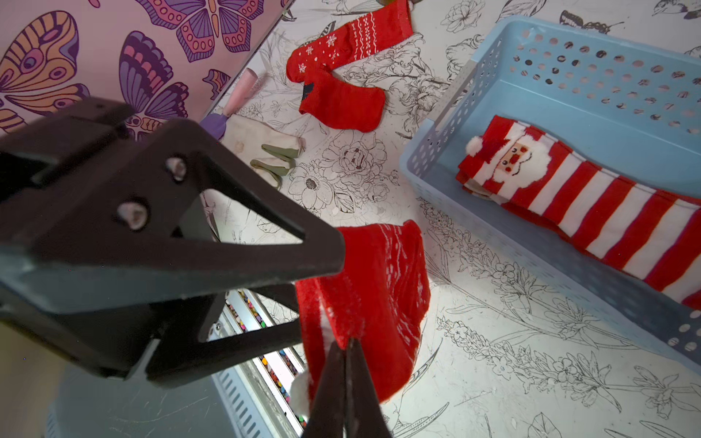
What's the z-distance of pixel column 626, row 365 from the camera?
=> 23.9 centimetres
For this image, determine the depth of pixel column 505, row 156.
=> 28.4 centimetres
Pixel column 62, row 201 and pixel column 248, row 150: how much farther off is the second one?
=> 41.3 centimetres
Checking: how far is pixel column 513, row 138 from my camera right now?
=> 28.5 centimetres
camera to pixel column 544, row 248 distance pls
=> 28.0 centimetres
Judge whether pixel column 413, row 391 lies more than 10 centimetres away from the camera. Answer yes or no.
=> yes
